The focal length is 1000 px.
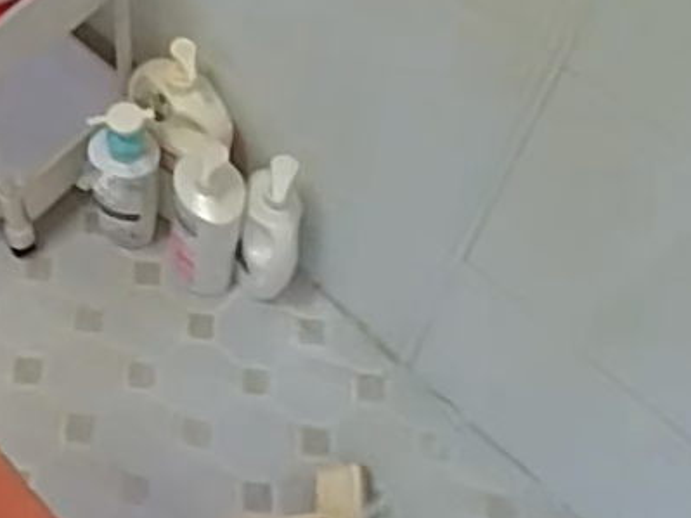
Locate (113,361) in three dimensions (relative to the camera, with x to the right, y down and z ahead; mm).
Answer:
(-283, 125, 1194)

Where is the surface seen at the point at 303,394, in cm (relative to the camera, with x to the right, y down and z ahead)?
(-5.5, 16.0, 120.8)

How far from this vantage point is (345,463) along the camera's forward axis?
1.173 meters

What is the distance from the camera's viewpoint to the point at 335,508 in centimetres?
112.7

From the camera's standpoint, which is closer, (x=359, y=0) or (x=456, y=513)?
(x=359, y=0)

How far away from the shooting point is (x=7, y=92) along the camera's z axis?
3.889ft

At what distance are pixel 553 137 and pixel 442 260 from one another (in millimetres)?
187

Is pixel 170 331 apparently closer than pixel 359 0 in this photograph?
No

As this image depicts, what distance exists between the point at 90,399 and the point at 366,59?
1.664 feet

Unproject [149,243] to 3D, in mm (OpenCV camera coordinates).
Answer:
(-250, -20, 1254)

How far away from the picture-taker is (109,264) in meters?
1.238

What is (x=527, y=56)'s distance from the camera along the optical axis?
959mm

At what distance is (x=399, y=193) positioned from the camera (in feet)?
3.574

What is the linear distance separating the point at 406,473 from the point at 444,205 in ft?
1.062

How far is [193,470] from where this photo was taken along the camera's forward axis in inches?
45.53

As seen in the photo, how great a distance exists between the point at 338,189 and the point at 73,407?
1.324ft

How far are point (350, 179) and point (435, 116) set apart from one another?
12.2cm

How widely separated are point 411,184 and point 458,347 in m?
0.192

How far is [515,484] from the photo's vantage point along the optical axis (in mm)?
1191

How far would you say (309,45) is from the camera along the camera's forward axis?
105.7 centimetres
